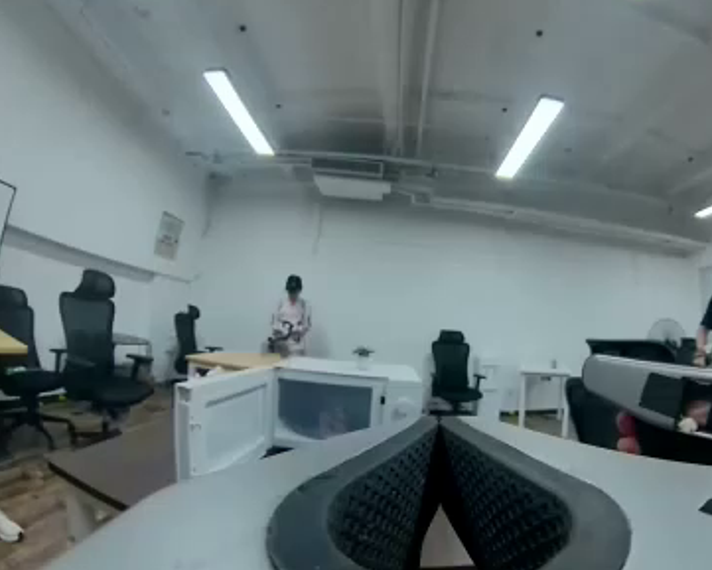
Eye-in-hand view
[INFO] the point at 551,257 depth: 384 centimetres
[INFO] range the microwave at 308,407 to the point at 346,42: 295 centimetres
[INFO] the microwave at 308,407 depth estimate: 91 centimetres
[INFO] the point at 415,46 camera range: 228 centimetres
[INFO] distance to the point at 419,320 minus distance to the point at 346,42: 169 centimetres
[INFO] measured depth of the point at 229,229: 463 centimetres
